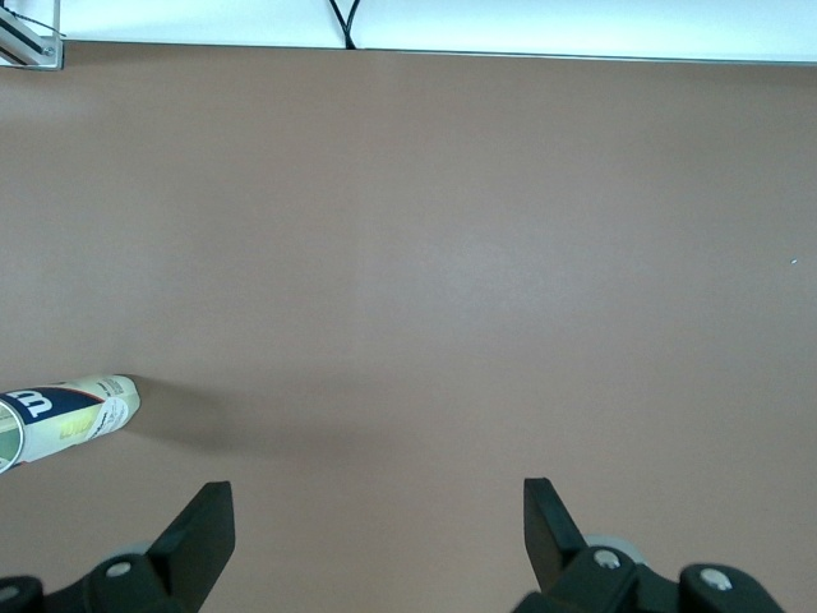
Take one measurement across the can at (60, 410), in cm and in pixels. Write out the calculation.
Physical size ~ 6.9 cm
Edge pixels: (51, 384), (73, 444)
Apparent size = sqrt((73 - 51)**2 + (444 - 384)**2) = 64 px
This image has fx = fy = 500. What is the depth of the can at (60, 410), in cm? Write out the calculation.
Distance = focal length * physical size / apparent size = 500 * 6.9 / 64 = 53.9 cm
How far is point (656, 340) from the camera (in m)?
0.651
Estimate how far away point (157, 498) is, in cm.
64.9
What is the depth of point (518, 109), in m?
0.656
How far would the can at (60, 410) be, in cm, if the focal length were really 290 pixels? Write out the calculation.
Distance = focal length * physical size / apparent size = 290 * 6.9 / 64 = 31.3 cm
